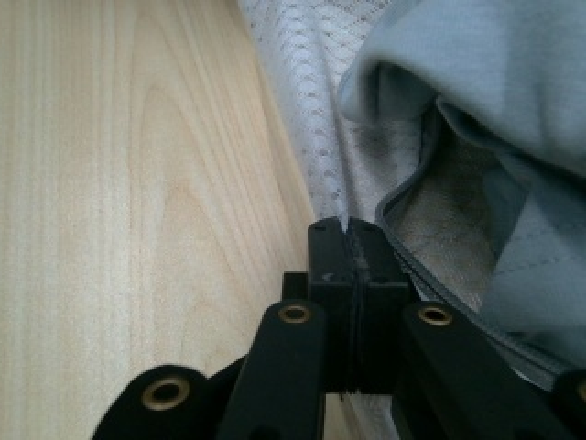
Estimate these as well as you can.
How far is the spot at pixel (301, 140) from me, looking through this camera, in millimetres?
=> 108 mm
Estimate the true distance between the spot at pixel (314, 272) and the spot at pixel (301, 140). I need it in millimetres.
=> 45 mm
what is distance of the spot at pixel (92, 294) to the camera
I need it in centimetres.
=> 11.0 cm
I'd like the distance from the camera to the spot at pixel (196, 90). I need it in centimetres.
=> 14.1 cm
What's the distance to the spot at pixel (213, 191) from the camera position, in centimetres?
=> 12.4 cm
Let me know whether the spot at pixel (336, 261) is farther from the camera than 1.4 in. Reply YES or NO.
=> YES
